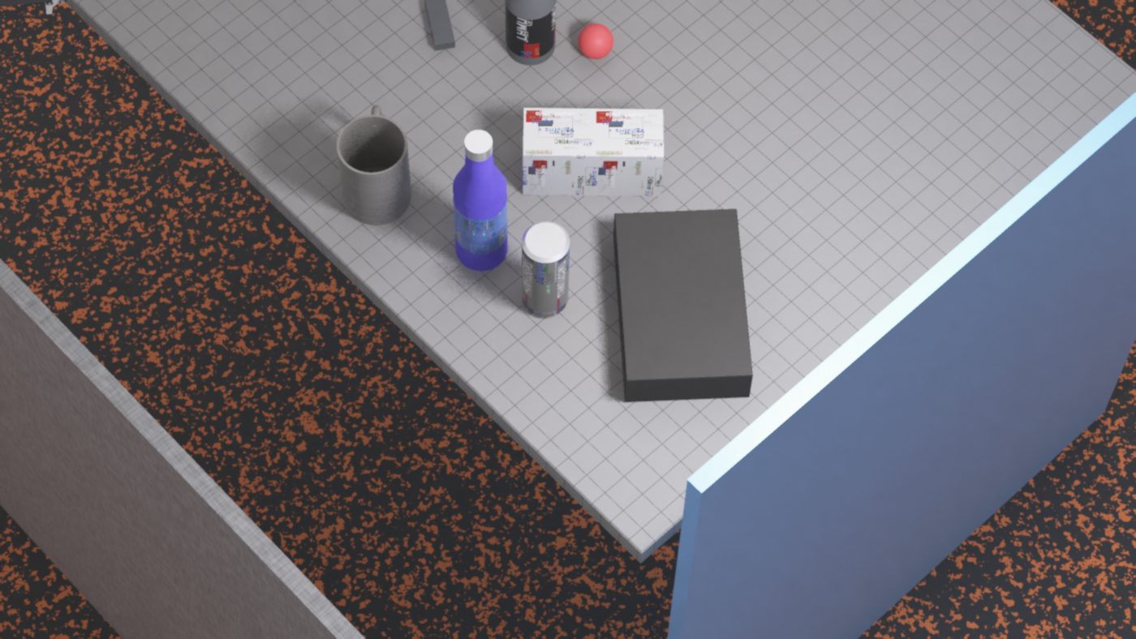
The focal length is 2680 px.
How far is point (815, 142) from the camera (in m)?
3.168
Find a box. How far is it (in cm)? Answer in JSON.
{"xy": [682, 306], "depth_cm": 299.9}
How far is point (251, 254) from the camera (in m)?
3.945
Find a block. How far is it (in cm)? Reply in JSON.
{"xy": [440, 24], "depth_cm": 322.4}
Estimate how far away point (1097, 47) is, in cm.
323.8
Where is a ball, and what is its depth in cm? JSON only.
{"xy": [595, 41], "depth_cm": 318.5}
